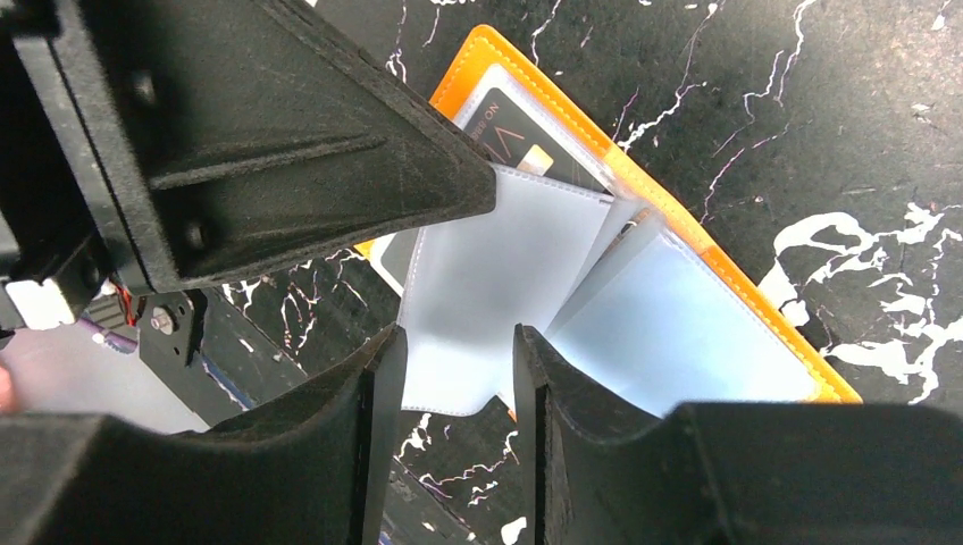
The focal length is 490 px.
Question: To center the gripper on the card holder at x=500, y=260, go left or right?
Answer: From what I can see, right.

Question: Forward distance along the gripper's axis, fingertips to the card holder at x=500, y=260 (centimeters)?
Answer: Around 2.2 centimeters forward.

